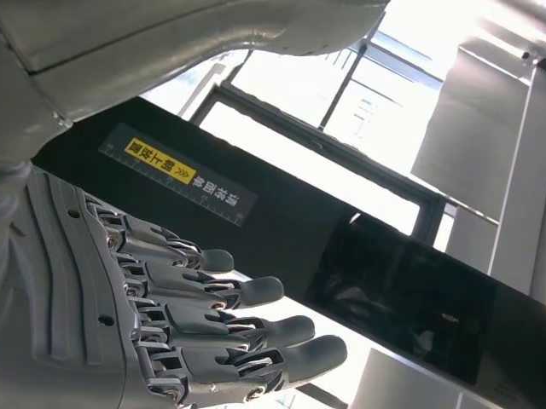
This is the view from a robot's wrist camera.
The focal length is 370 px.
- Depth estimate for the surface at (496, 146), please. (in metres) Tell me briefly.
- In camera coordinates, the surface at (496, 146) has a depth of 2.68m.
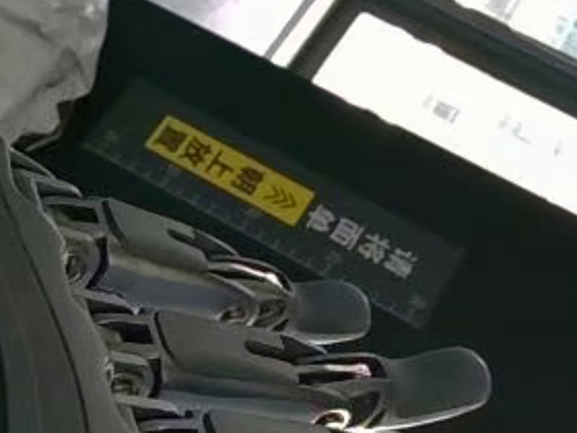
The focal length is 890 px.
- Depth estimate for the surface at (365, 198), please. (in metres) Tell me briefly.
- In camera coordinates, the surface at (365, 198) has a depth of 0.45m.
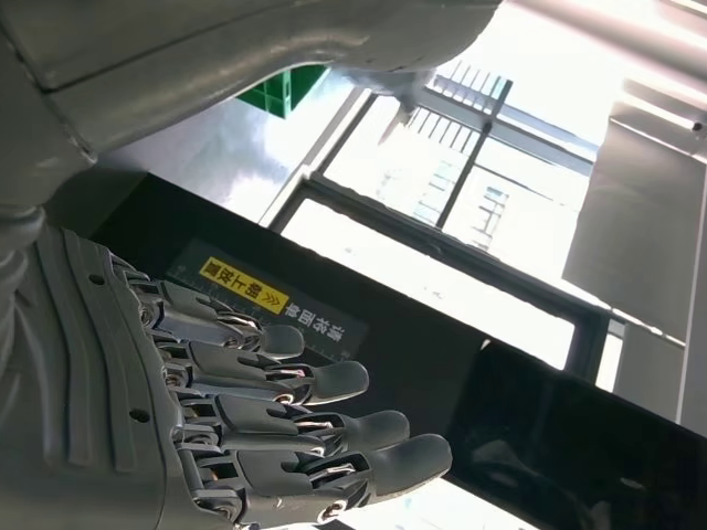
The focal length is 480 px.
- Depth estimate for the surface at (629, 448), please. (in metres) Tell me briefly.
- In camera coordinates, the surface at (629, 448) has a depth of 0.40m.
